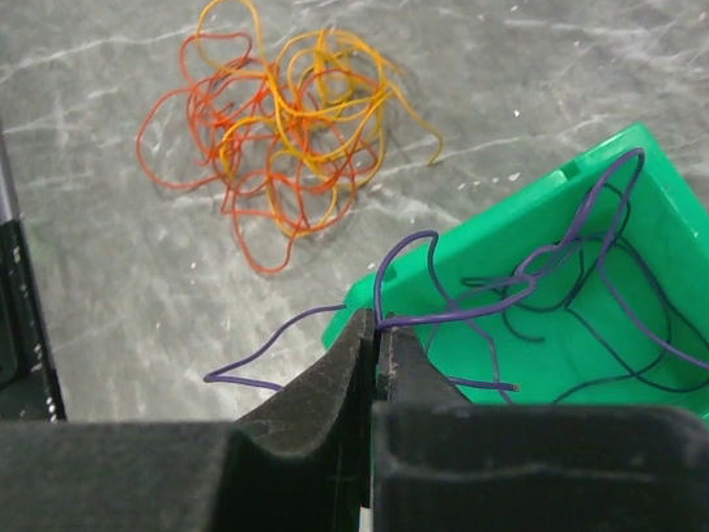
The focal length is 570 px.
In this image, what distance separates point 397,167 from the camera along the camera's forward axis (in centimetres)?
34.4

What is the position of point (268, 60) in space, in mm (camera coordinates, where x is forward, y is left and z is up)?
(392, 58, 141)

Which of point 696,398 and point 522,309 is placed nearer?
point 696,398

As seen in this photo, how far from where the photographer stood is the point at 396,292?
25.0 cm

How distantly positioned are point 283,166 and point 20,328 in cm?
21.6

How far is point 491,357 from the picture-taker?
0.299m

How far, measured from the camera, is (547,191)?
230mm

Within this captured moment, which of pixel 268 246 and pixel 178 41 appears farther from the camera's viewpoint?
pixel 178 41

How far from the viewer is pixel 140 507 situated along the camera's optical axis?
0.104 feet

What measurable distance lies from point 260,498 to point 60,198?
44.3cm

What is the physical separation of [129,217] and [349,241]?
163 mm

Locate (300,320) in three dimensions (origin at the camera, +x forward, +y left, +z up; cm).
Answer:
(34.5, 3.1, -3.3)

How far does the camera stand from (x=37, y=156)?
1.462 feet

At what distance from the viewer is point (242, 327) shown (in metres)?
0.357

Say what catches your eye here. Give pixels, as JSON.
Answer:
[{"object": "dark cable", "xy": [522, 286]}]

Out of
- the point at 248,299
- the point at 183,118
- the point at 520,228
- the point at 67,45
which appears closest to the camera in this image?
the point at 520,228

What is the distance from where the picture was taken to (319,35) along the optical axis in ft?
1.251

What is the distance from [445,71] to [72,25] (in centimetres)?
31.1
